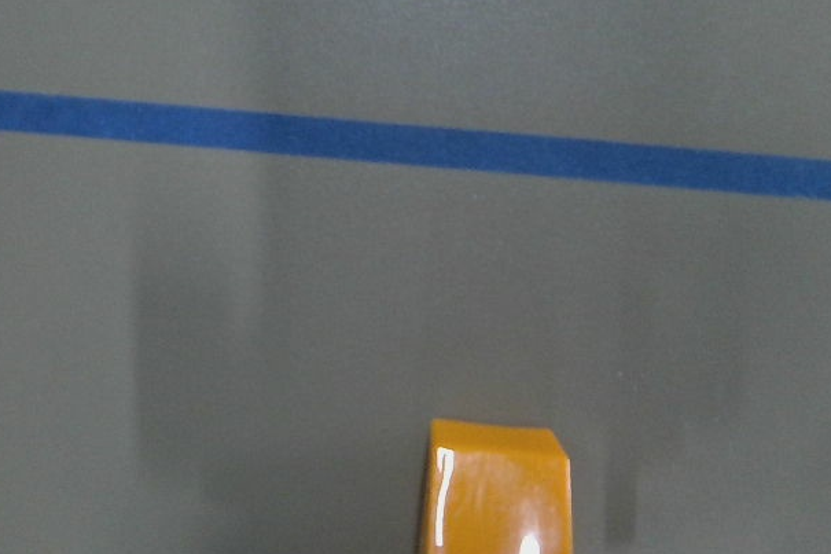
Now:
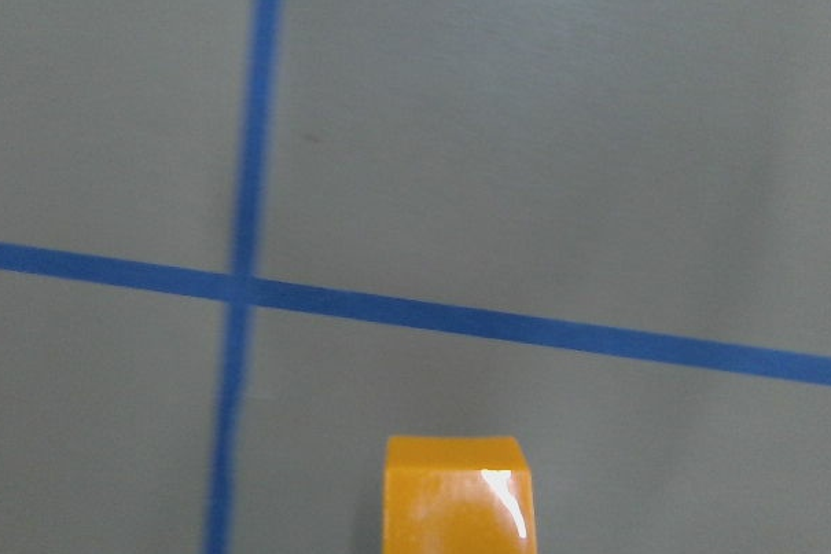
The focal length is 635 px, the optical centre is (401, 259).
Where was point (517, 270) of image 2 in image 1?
[31, 41]
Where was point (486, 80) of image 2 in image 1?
out of view
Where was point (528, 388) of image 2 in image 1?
[59, 205]
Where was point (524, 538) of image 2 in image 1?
moved
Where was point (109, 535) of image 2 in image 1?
out of view
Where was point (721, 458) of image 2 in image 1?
[324, 288]
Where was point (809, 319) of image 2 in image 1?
[427, 90]
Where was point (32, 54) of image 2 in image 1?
out of view
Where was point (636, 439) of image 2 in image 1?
[209, 267]
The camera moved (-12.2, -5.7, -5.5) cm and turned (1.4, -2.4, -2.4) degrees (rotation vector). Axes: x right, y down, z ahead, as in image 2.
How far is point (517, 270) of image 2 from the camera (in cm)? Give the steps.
In image 1: (31, 41)
Lens distortion: small
Corrected for the turn = (31, 41) rotated by (-1.4, 2.4, 2.4) degrees = (77, 49)
Disparity in x = 77 - 517 = -440 px
Pixels from centre = 77 - 401 = -324 px
Depth = (focal length * move right - pixels from centre * move ahead) / disparity = (635 * (-12.2) - (-324) * (-5.5)) / (-440) = (-7747 - 1782) / (-440) = -9529 / (-440) = 21.7 cm
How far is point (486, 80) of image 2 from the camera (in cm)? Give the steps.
In image 1: out of view, so can't triangulate
Estimated depth: about 21.3 cm
